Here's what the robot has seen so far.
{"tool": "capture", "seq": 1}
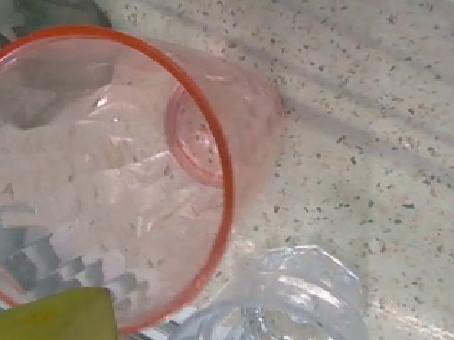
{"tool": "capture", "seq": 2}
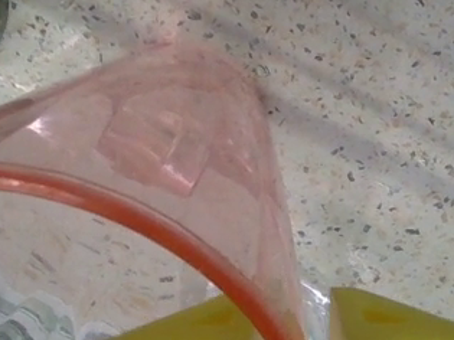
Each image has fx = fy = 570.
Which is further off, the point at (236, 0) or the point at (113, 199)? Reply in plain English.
The farther one is the point at (236, 0).

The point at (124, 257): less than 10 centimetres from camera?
No.

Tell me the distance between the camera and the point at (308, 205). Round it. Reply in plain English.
Maybe 22 centimetres.

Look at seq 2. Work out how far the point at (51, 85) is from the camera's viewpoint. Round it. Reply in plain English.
Its depth is about 21 centimetres.

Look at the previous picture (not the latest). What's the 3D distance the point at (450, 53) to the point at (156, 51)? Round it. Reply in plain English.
It's about 16 centimetres.

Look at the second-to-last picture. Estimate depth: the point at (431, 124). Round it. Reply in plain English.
Maybe 26 centimetres.

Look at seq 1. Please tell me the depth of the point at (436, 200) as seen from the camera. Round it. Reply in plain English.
26 centimetres from the camera.

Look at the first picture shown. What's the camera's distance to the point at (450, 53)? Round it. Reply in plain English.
Its depth is about 25 centimetres.

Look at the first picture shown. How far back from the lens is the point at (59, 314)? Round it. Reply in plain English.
Close to 9 centimetres.

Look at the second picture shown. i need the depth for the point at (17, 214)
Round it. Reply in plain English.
It's about 22 centimetres away.

